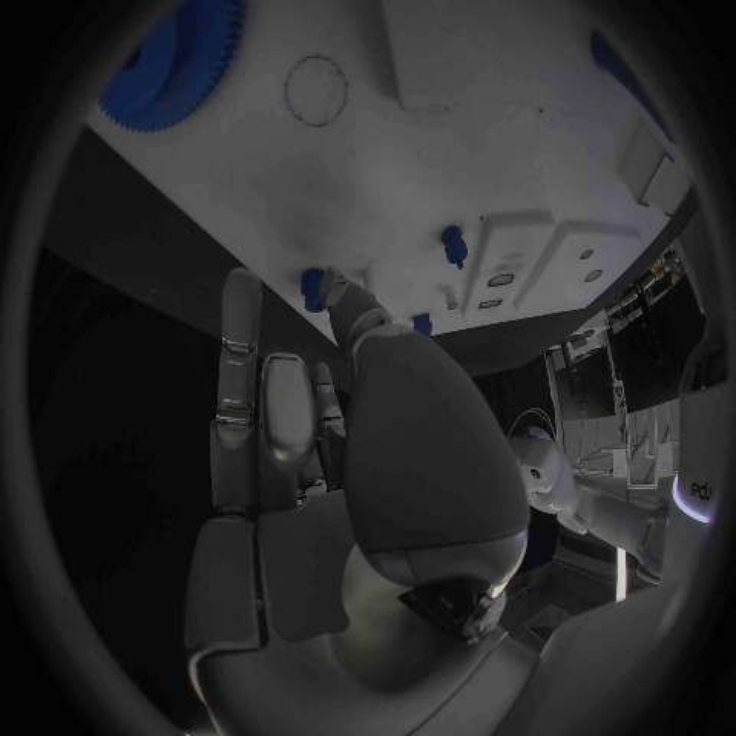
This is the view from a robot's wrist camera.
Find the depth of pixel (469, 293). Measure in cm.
About 16.7 centimeters.
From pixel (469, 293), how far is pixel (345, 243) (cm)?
About 11.7 centimeters.
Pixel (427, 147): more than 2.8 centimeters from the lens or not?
Yes.
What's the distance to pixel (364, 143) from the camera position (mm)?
About 68 millimeters.
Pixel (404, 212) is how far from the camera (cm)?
About 10.2 centimeters.
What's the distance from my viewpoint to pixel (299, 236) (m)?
About 0.109 meters.
